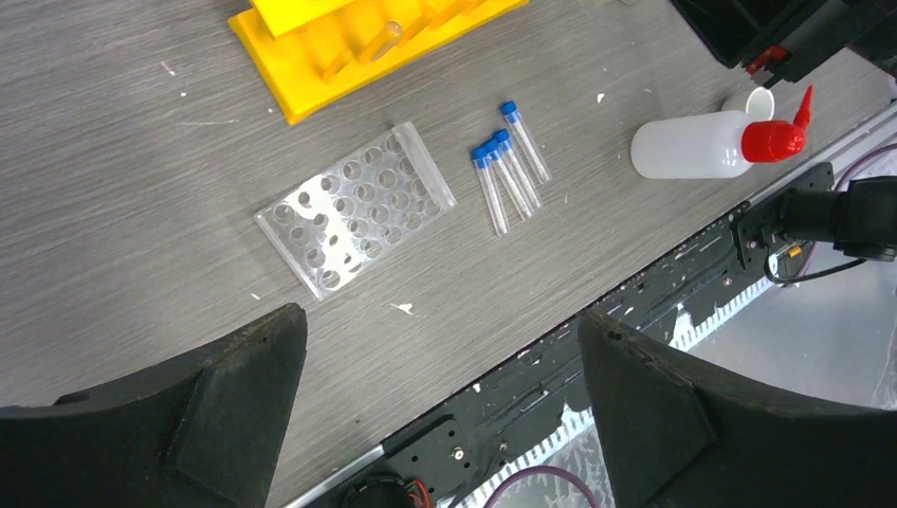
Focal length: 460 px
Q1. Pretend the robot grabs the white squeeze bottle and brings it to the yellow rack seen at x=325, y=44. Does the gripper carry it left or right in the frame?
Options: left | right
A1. left

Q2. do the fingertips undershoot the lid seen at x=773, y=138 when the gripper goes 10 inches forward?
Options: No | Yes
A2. No

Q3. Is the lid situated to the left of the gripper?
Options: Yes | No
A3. No

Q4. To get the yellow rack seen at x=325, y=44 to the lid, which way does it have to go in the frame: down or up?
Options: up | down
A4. down

